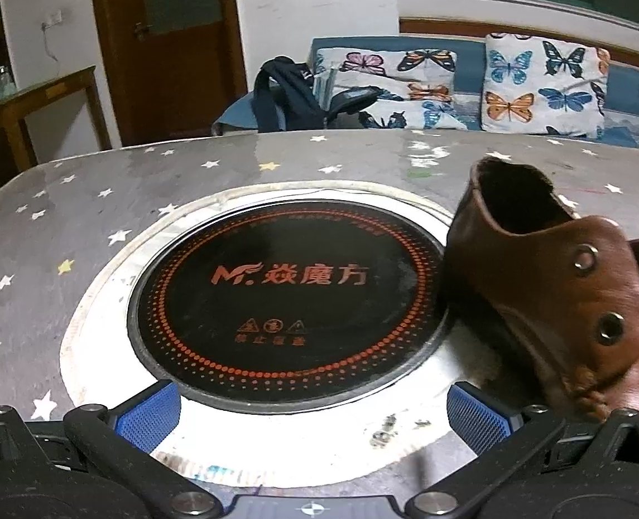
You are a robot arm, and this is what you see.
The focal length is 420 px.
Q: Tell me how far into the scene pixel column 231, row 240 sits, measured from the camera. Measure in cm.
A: approx. 34.5 cm
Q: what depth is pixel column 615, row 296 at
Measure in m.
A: approx. 0.124 m
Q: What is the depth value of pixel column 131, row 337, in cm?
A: approx. 25.2 cm
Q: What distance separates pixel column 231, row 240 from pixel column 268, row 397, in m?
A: approx. 0.169 m
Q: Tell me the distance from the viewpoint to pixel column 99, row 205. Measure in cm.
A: approx. 43.4 cm
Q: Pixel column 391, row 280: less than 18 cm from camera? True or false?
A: false
